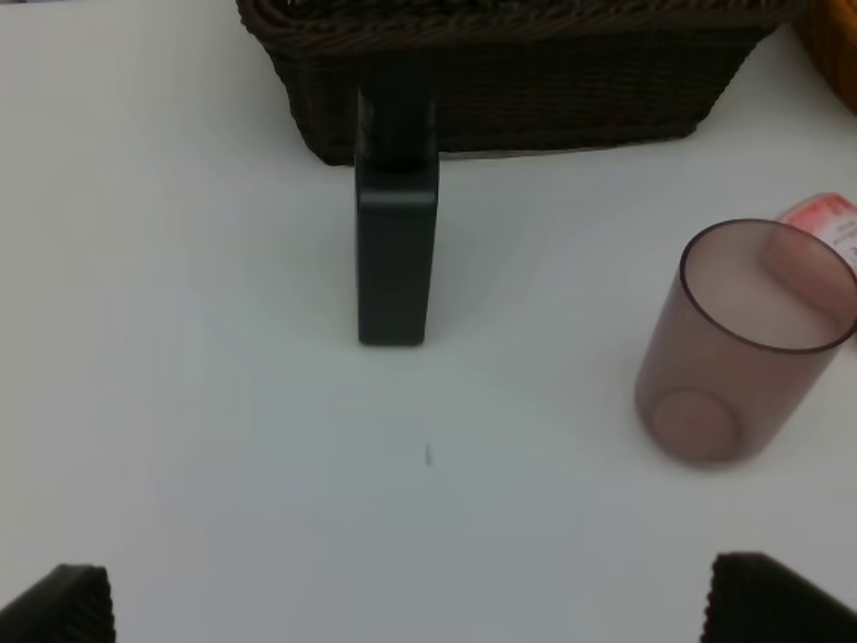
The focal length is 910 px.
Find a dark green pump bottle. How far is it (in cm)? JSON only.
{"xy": [396, 248], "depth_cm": 38.4}
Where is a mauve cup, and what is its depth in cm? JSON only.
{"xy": [737, 355], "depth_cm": 34.4}
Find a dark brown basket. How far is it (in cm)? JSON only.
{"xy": [527, 75], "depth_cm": 47.9}
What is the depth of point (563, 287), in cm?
47.5
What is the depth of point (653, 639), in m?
0.36
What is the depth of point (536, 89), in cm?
48.9
